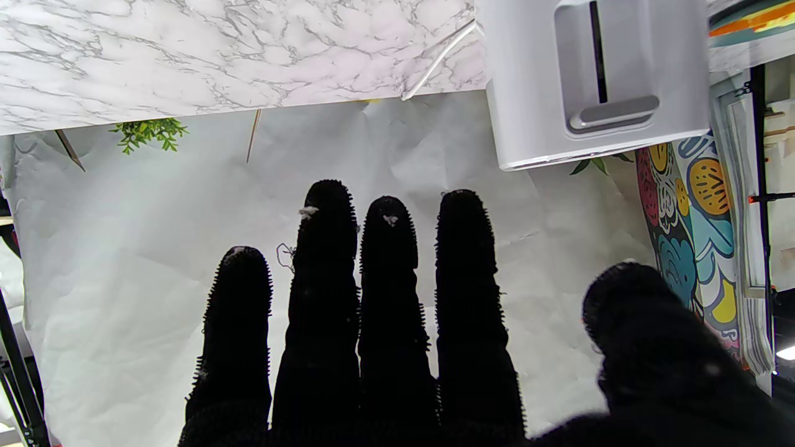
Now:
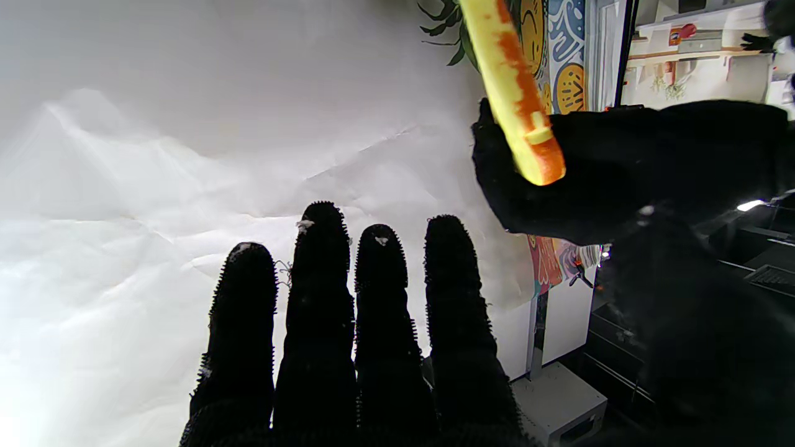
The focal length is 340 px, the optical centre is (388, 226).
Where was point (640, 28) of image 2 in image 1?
[772, 105]
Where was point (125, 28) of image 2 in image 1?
[341, 173]
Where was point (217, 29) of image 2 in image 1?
[398, 168]
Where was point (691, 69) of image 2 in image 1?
out of view
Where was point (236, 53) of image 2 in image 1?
[410, 184]
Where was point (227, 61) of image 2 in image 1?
[404, 189]
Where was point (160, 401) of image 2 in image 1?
out of view
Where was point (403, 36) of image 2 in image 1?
hidden
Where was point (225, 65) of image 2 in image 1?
[403, 193]
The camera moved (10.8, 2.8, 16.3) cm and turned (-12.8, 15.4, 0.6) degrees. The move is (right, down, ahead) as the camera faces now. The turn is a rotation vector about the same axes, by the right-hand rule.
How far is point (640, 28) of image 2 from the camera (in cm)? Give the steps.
Match in image 1: (772, 105)
Lens distortion: too large to triangulate
Depth ~ 202.9 cm
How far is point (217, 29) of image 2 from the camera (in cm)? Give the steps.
Match in image 1: (398, 168)
Lens distortion: small
Corrected for the turn = (398, 168) rotated by (12.8, -15.4, -0.6) degrees = (301, 82)
Disparity in x = 301 - 217 = 84 px
Pixels from centre = 301 - 388 = -87 px
Depth = (focal length * move right - pixels from centre * move ahead) / disparity = (340 * 10.8 - (-87) * 16.3) / 84 = (3672 - (-1418.1)) / 84 = 5090.1 / 84 = 60.6 cm
